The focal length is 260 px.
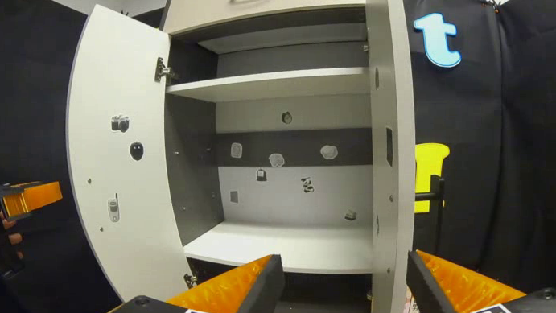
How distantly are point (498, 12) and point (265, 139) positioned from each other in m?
1.13

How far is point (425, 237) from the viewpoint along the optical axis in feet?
2.68

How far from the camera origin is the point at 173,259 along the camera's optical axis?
495 mm

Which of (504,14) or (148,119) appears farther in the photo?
(504,14)

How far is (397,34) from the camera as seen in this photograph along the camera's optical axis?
17.0 centimetres

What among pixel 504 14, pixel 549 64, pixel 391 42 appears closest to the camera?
pixel 391 42

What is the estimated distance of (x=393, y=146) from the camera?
0.20 meters

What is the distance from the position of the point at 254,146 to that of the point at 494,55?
3.263 feet

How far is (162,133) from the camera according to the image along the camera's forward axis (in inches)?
19.75

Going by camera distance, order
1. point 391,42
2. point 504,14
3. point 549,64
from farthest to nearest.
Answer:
point 504,14, point 549,64, point 391,42

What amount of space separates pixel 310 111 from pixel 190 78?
341mm

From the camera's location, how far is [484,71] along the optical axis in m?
0.69

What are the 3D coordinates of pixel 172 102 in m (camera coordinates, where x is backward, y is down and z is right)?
(-0.537, -0.129, -0.243)

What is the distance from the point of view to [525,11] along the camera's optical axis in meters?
0.45

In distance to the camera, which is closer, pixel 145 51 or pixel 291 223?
pixel 145 51

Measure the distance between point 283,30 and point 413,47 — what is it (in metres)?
0.55

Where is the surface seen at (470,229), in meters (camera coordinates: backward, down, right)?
(-0.769, 0.352, 0.730)

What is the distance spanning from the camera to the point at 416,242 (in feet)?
2.71

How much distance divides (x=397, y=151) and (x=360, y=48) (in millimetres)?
572

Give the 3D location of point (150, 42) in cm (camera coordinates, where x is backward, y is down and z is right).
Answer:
(-42.7, -24.4, -27.1)

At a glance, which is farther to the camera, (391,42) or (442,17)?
(442,17)

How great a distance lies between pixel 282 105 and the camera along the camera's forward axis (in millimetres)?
715

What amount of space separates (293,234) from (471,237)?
0.74m
